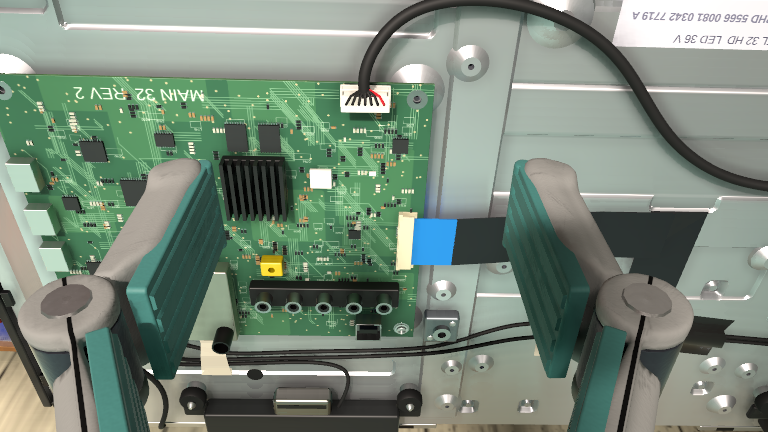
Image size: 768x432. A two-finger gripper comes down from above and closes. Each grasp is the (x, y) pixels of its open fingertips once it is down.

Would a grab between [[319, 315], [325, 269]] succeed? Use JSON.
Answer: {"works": true}

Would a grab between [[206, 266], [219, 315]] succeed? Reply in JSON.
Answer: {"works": false, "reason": "misses"}

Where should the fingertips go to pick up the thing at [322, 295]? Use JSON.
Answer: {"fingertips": [[323, 267], [326, 316]]}

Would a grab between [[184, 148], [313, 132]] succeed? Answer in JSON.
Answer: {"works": false, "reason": "slips"}

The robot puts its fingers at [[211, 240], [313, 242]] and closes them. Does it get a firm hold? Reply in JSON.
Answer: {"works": false, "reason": "misses"}

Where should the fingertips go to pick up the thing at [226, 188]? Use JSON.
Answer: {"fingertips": [[201, 185], [310, 186]]}

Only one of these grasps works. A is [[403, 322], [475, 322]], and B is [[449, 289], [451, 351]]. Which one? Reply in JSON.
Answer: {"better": "B", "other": "blocked"}

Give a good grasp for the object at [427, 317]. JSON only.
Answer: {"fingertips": [[435, 357], [446, 284]]}

